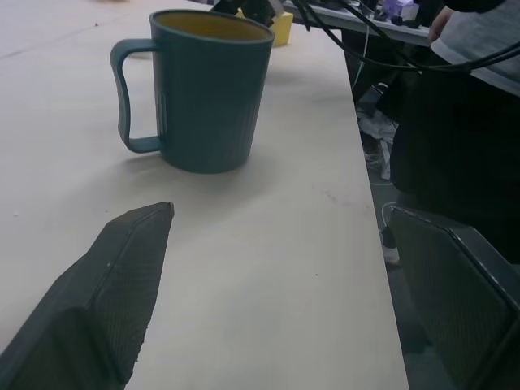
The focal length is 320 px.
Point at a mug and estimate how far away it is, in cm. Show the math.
Location: (193, 101)
Edge pixels: (114, 72), (259, 103)
Size in pixels = sqrt((259 - 114)**2 + (103 - 72)**2) = 148 px
Real size ~ 9.6 cm
Depth = focal length * real size / size in pixels = 320 * 9.6 / 148 = 20.8 cm
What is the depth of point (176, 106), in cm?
21.0
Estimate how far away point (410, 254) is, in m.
0.089
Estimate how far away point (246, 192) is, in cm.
23.0
